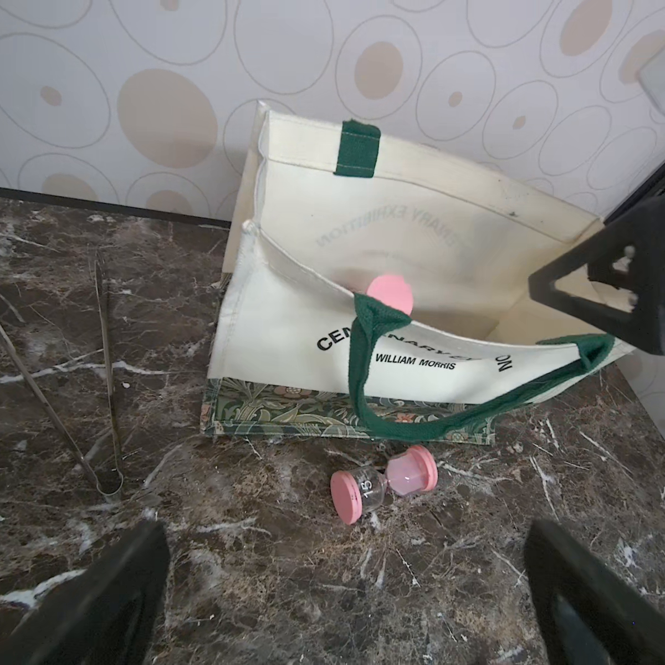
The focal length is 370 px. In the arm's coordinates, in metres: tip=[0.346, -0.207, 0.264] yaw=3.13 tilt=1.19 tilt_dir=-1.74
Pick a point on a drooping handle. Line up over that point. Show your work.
Drooping handle: pixel (358, 369)
Going straight down, the gripper lands at: (225, 622)
Offset right in the image ≈ 0.037 m
Offset up in the image ≈ 0.104 m
Image right, in the arm's axes = (cos(yaw), sin(yaw)) = (cos(3.13), sin(3.13)) = (-1.000, 0.012)
Image up, in the arm's axes = (-sin(yaw), cos(yaw)) = (-0.012, -1.000)
Move = offset right * image right + offset up * image up = 0.037 * (-1.000, 0.012) + 0.104 * (-0.012, -1.000) = (-0.038, -0.104) m
Goal = tip + move = (0.346, -0.207) + (-0.038, -0.104) = (0.308, -0.311) m
Length of the move = sqrt((-0.038)^2 + (-0.104)^2) = 0.111 m
Lined up to begin with (within 0.02 m)? 0.111 >= 0.02, so no
